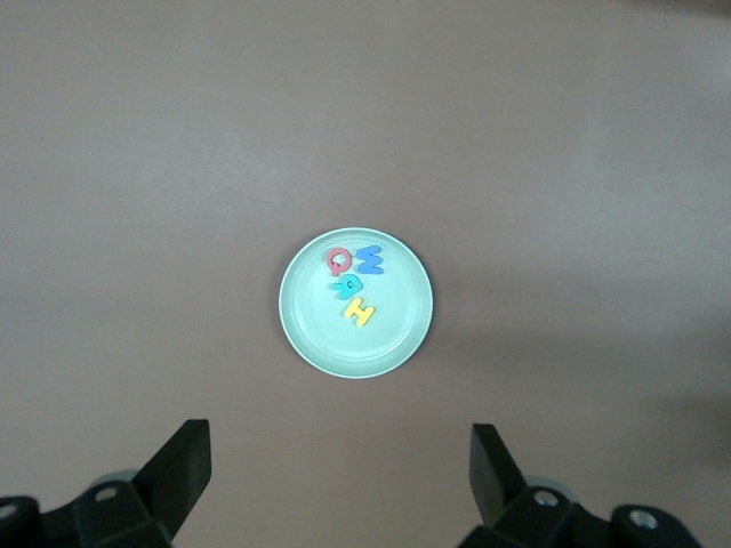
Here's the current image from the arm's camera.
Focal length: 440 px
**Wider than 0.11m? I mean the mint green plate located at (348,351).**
Yes

